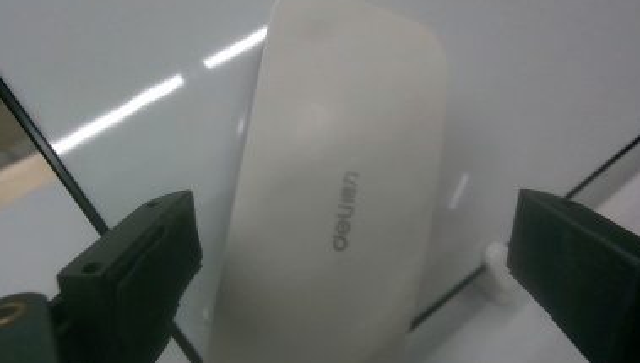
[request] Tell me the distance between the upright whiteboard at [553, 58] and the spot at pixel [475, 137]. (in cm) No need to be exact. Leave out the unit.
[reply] 6
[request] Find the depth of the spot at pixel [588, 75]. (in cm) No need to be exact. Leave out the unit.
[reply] 19
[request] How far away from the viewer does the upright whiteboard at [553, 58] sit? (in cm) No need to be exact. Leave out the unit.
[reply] 18
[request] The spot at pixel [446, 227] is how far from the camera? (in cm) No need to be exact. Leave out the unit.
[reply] 16
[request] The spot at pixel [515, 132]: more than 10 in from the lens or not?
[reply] no
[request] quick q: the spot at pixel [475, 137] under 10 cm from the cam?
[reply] no
